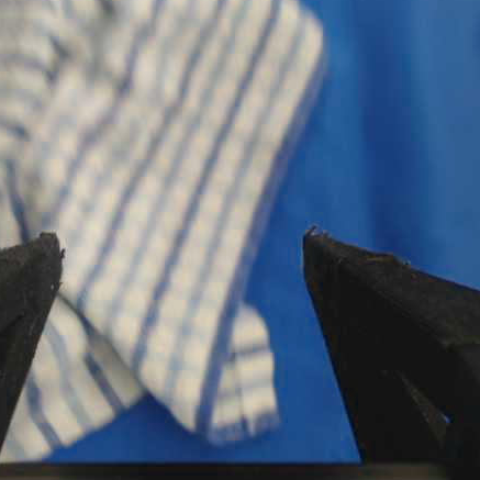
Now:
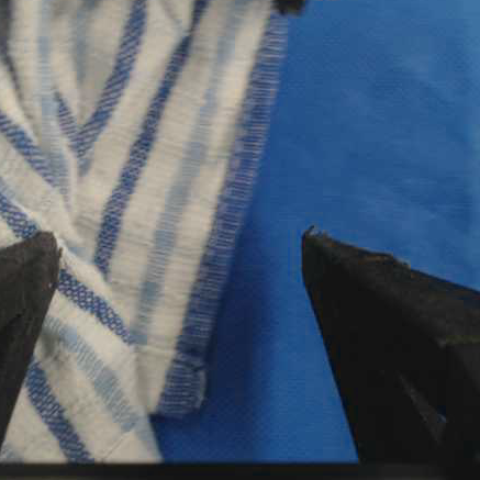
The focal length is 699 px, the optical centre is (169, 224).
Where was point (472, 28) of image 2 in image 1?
[331, 193]
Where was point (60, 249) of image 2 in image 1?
moved
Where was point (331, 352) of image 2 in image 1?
on the gripper
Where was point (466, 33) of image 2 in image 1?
[327, 197]
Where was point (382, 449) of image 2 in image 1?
on the gripper
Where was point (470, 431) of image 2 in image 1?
on the gripper
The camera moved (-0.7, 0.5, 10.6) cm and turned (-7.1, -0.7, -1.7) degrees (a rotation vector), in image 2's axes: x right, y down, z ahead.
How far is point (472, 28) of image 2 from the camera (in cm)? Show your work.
Same point in image 1: (331, 193)
Lens distortion: small
With the camera's turn undone = (331, 193) rotated by (7.1, 0.7, 1.7) degrees = (344, 110)
Disparity in x = 344 − 472 = -128 px
Pixels from centre = 344 − 169 = 175 px
Depth = (focal length × move right − pixels from centre × move ahead) ÷ disparity = (699 × (-0.7) − 175 × 10.6) ÷ (-128) = (-489.3 − 1855) ÷ (-128) = -2344.3 ÷ (-128) = 18.3 cm
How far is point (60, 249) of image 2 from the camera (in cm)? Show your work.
Same point in image 1: it moved, so can't triangulate
Depth ≈ 16.0 cm
